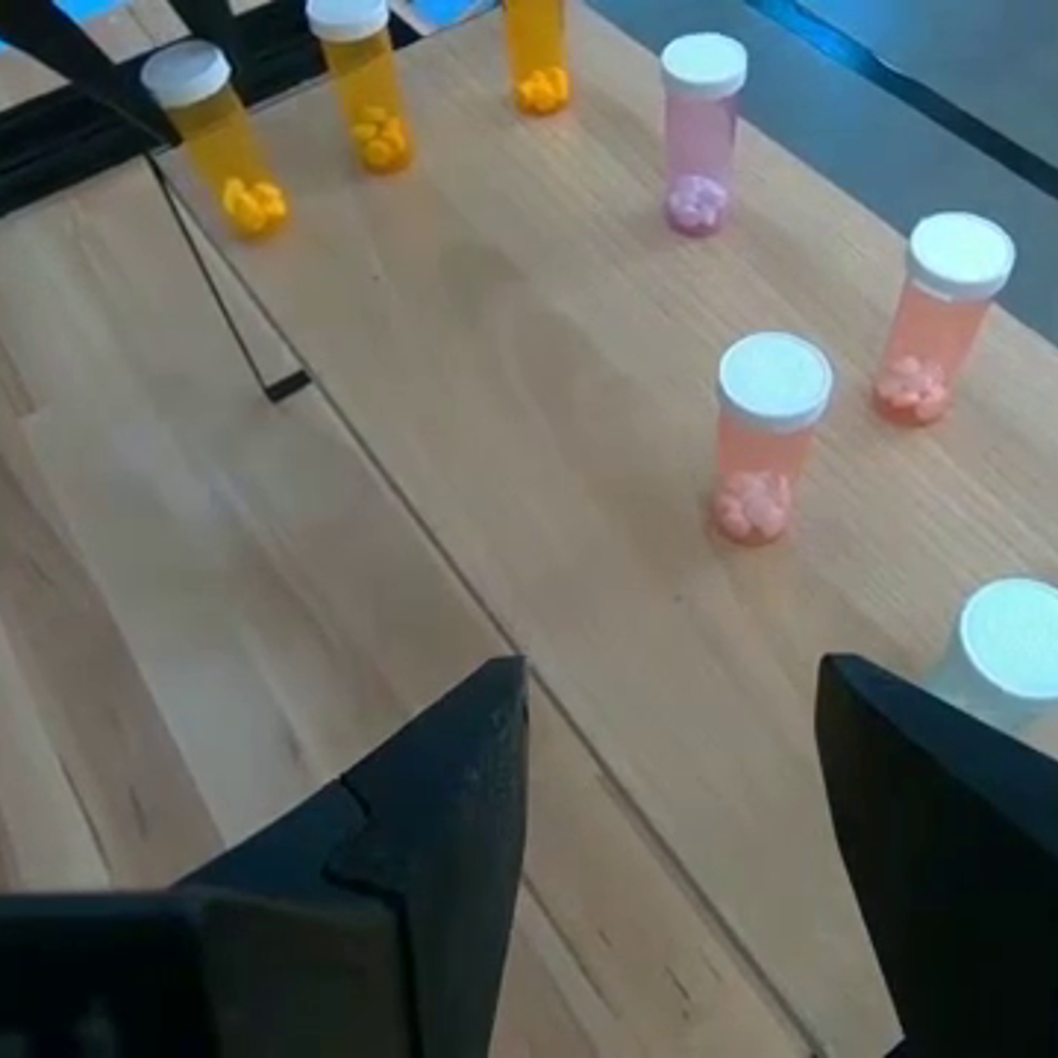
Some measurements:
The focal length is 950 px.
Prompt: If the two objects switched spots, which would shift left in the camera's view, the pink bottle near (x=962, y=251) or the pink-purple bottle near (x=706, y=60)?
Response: the pink bottle

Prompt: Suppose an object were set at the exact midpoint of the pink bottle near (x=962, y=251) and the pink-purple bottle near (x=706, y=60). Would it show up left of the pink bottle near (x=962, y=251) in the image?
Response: yes

